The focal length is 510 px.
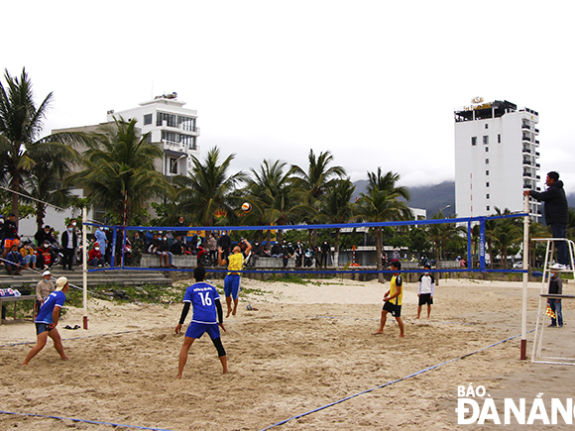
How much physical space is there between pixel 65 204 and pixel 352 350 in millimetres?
18069

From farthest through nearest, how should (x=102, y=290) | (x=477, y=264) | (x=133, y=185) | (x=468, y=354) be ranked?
(x=477, y=264)
(x=133, y=185)
(x=102, y=290)
(x=468, y=354)

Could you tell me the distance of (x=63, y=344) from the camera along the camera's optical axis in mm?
8740

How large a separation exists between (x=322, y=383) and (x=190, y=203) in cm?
1801

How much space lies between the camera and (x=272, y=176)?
28.4 meters

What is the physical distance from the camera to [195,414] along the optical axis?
16.5ft

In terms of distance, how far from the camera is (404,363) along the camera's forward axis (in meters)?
7.42

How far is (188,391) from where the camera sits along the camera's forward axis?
19.2ft

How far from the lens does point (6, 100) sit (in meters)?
18.1

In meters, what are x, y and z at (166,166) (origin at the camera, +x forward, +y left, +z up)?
(52.57, 12.54, 5.01)

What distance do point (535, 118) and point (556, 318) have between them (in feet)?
258

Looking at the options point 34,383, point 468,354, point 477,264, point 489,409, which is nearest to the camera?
point 489,409

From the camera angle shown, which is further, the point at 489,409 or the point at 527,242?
the point at 527,242

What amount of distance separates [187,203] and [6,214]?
1295 centimetres

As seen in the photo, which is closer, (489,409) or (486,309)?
(489,409)

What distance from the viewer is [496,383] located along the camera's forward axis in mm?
6063

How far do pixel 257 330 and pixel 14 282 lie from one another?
6.55 metres

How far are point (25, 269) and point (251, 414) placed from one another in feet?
36.2

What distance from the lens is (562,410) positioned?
196 inches

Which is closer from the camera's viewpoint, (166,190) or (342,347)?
(342,347)

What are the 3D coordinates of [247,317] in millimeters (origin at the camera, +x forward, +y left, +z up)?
(12886, 1014, -2575)

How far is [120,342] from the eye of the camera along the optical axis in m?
9.07

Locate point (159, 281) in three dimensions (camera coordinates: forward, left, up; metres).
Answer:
(17.17, 4.33, -2.24)
